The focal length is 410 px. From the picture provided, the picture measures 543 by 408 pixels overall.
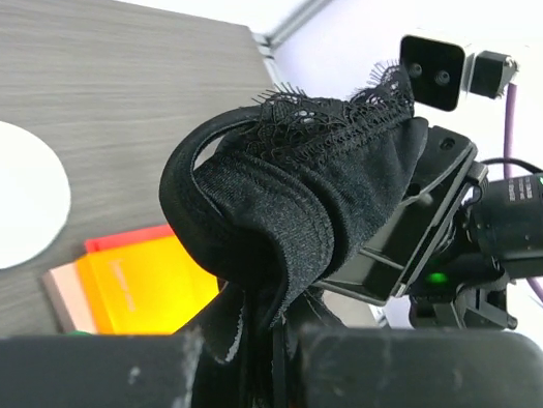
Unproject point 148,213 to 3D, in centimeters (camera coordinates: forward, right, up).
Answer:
(52.4, -15.8, -1.3)

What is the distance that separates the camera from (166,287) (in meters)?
0.46

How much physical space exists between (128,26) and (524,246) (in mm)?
594

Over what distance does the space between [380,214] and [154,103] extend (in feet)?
1.77

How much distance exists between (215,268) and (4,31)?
526 mm

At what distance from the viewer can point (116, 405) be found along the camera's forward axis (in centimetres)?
3.0

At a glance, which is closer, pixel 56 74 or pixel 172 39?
pixel 56 74

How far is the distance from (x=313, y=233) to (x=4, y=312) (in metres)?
0.39

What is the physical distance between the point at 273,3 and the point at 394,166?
2.533 ft

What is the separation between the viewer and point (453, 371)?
32mm

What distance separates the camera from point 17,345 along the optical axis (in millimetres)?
33

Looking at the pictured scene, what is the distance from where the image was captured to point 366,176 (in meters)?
0.12

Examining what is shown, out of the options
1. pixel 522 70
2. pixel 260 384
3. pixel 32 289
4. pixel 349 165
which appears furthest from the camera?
pixel 522 70

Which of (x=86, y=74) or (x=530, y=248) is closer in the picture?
(x=530, y=248)

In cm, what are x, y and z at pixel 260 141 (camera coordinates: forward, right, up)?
(11.3, -0.3, 1.7)

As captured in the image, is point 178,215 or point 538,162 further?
point 538,162

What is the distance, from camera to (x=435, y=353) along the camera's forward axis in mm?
33

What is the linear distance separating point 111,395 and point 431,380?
2.5 cm

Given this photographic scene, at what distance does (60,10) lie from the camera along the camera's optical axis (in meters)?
0.54

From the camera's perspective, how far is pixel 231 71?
29.28 inches

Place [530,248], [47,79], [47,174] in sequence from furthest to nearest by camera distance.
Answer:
[47,79] → [47,174] → [530,248]

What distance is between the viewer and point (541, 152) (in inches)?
25.63

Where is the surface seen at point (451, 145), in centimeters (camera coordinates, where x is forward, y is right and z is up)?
(21.6, 9.6, 3.1)
